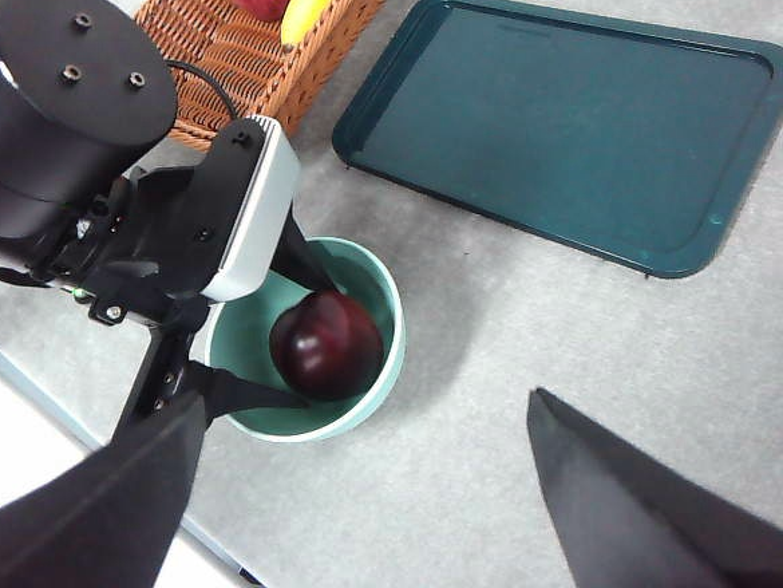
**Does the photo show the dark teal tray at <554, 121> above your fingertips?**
Yes.

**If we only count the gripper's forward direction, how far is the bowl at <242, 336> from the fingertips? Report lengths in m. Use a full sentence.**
In the gripper's forward direction, the gap from the tips to the bowl at <242, 336> measures 0.20 meters.

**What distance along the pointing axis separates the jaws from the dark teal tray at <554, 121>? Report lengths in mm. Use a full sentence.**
The forward offset of the dark teal tray at <554, 121> from the gripper's fingertips along the gripper's axis is 298 millimeters.

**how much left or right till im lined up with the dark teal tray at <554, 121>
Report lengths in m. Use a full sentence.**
Lining my fingers up with the dark teal tray at <554, 121> takes a sideways move of 0.12 meters to the right.

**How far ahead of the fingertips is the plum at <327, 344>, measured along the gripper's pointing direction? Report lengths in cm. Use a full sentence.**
Measured along the approach axis, the fingertips are short of the plum at <327, 344> by 16 centimeters.

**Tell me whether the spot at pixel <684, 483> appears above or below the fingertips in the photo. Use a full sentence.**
In the photo, the spot at pixel <684, 483> is below the fingertips.

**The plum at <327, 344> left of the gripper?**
yes

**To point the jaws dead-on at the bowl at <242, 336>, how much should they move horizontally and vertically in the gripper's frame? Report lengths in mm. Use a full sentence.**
In the gripper's frame, pointing the fingers straight at the bowl at <242, 336> calls for a shift of 70 millimeters to the left and 89 millimeters down.

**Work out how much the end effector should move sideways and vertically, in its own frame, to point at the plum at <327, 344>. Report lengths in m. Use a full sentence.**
In the gripper's frame, pointing the fingers straight at the plum at <327, 344> calls for a shift of 0.02 meters to the left and 0.08 meters down.

